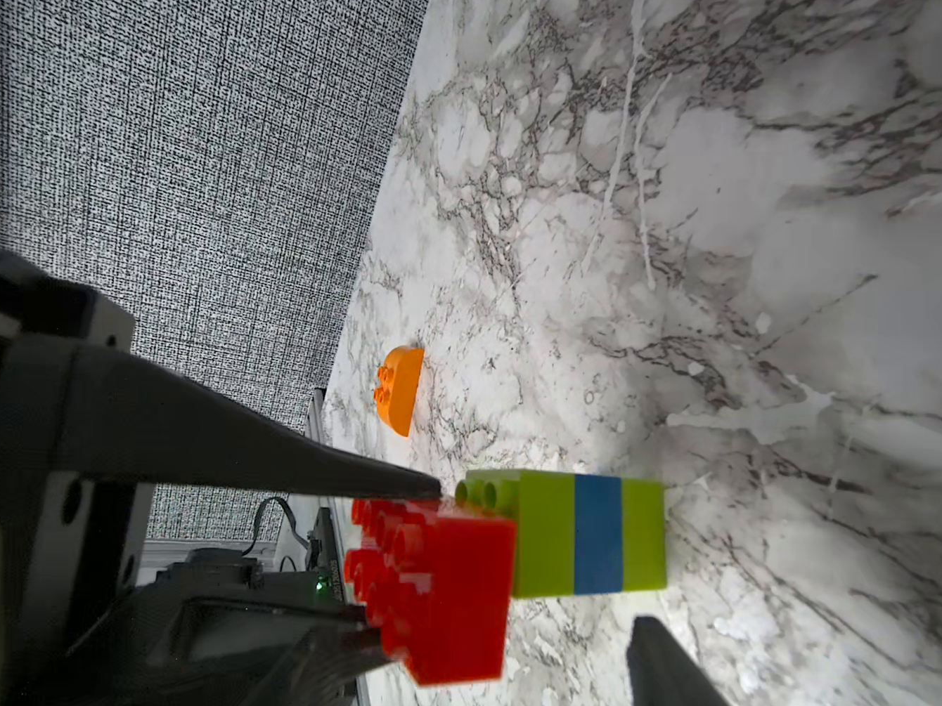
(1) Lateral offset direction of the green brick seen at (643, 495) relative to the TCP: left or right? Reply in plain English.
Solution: Easy: right.
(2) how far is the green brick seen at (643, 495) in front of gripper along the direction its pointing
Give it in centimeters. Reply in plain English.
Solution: Roughly 5.8 cm.
